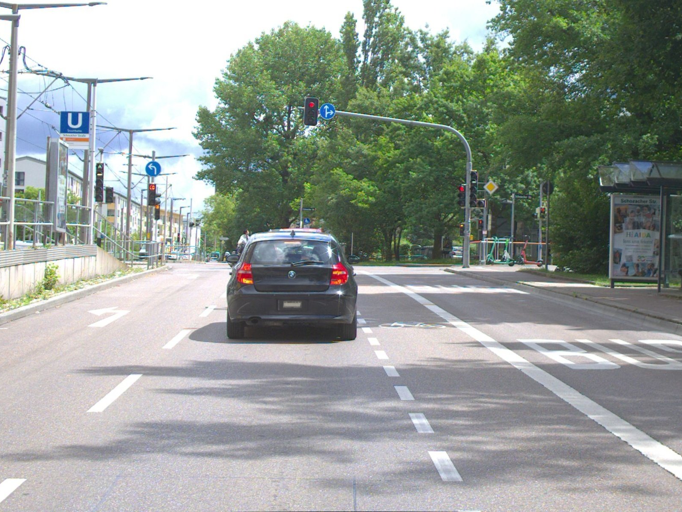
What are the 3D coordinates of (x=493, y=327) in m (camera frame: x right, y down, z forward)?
(2.32, 1.07, 22.18)

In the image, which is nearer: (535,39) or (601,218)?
(535,39)

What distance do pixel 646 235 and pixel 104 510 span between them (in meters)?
28.2

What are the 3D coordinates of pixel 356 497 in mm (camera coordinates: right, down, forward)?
(88, 1357, 8272)

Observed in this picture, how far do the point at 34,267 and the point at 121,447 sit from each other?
642 inches

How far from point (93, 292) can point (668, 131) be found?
17.2 m

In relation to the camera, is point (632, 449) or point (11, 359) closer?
point (632, 449)

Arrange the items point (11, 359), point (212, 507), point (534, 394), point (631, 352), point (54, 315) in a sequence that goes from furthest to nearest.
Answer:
point (54, 315) > point (631, 352) > point (11, 359) > point (534, 394) > point (212, 507)

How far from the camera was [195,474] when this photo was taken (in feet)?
29.4

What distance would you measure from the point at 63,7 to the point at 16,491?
157 feet

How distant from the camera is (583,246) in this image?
47744 millimetres

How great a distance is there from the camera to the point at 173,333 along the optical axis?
789 inches

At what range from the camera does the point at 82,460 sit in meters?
9.39

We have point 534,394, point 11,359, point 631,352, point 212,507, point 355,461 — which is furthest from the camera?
point 631,352

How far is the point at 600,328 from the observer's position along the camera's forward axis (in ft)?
72.7

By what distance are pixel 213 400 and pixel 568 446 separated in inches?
143

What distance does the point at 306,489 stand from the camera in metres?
8.47

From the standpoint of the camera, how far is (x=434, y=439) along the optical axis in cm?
1047

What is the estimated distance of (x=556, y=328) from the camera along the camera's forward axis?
72.1ft

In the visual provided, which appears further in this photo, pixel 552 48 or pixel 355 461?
pixel 552 48

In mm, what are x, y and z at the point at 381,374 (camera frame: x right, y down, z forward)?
(417, 1208, 14988)

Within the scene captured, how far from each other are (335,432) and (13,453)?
2.47 meters

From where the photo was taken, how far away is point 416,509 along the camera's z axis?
26.1 feet
